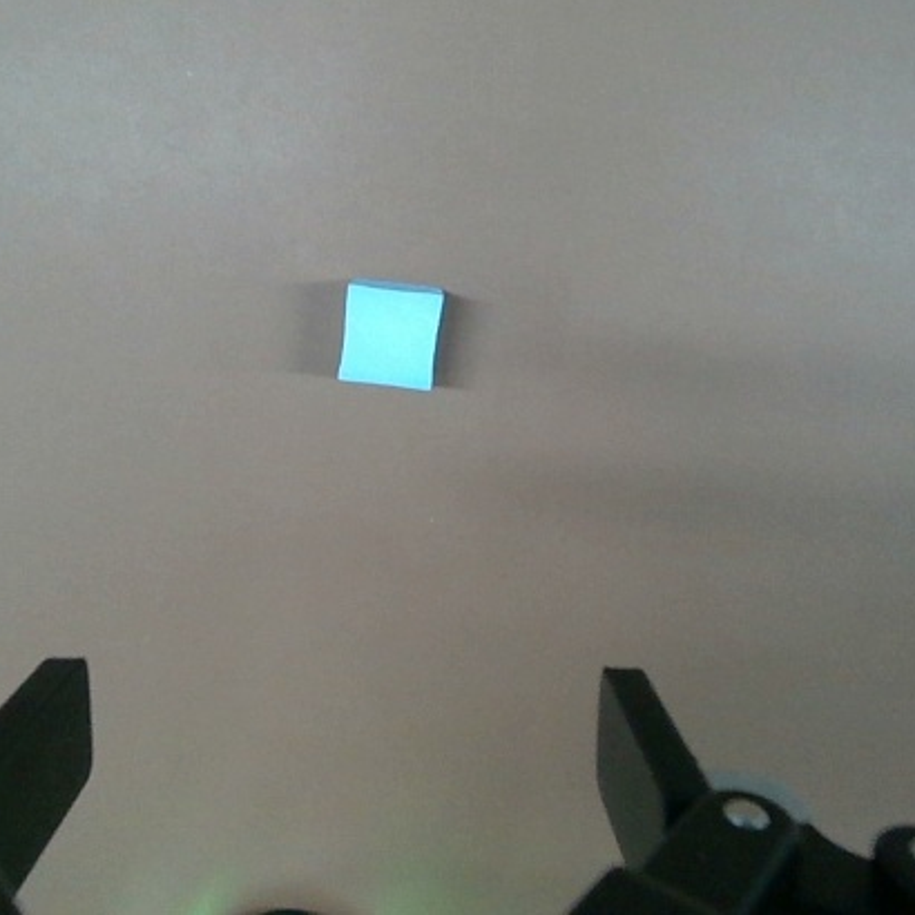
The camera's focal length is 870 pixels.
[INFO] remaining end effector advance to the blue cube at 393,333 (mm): 389
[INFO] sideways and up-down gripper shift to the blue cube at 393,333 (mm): right by 6 and up by 63
